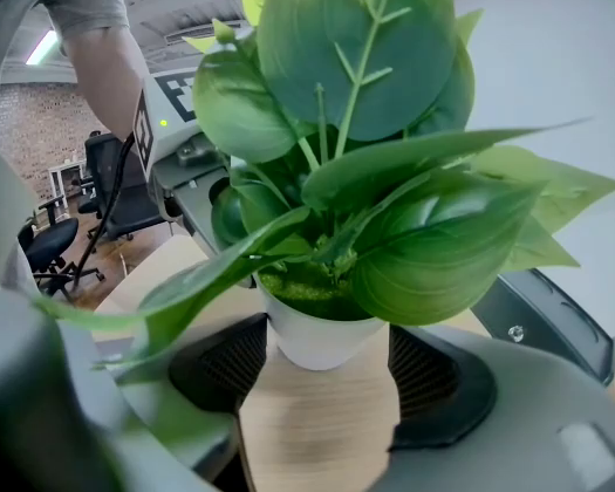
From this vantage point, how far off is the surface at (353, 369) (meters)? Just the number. 0.136
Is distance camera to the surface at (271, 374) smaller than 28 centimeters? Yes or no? yes
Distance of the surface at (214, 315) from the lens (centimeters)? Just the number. 17.1
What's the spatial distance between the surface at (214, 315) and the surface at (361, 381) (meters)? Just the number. 0.152
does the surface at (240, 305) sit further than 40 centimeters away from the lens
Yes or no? no
